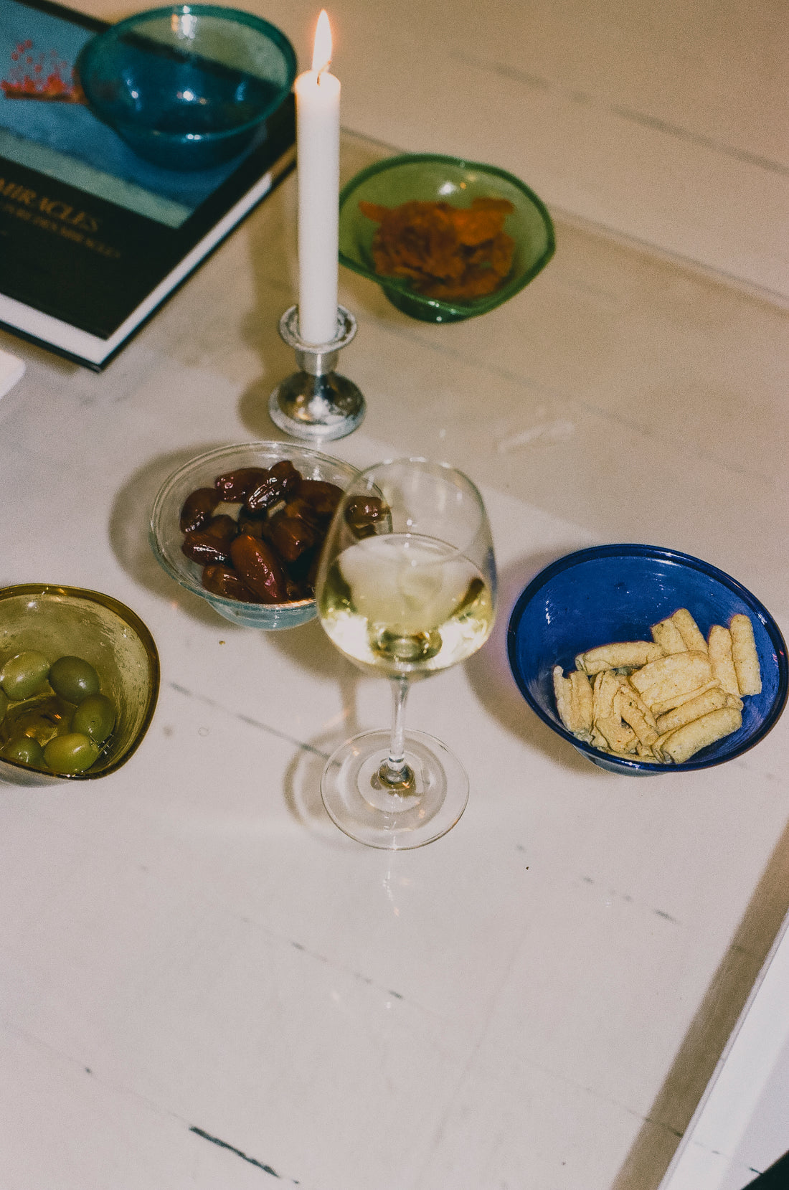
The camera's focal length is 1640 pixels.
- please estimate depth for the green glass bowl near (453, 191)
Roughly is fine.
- Estimated at 0.97m.
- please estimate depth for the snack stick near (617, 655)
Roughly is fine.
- Estimated at 0.80m.
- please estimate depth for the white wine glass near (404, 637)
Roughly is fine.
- Estimated at 0.72m.
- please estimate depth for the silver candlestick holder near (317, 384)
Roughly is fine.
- Estimated at 0.90m.
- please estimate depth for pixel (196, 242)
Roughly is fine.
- Estimated at 0.93m.
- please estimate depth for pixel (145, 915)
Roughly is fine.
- Estimated at 0.76m.
